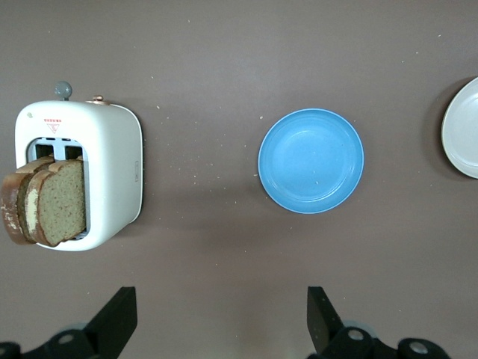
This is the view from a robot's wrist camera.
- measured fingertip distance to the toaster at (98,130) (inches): 13
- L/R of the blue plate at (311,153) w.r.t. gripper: right
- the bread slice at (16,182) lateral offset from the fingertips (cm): left by 26
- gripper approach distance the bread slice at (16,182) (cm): 19
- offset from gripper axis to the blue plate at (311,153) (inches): right by 6, up by 3
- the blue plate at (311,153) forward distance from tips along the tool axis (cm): 40
